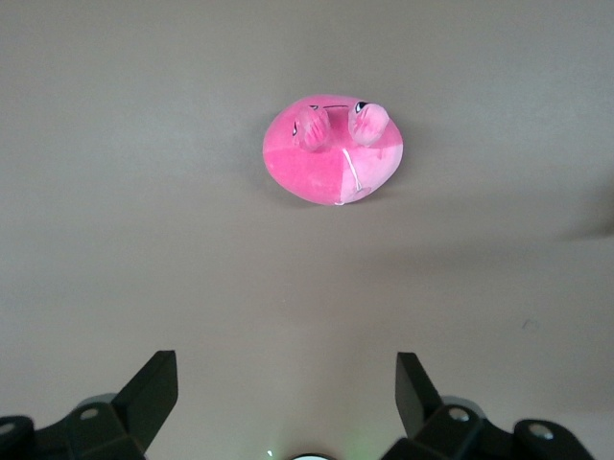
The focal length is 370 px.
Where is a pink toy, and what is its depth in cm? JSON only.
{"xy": [333, 148], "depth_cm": 44.7}
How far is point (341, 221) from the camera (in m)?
0.61
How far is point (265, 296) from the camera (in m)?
0.64
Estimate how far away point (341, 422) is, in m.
0.68
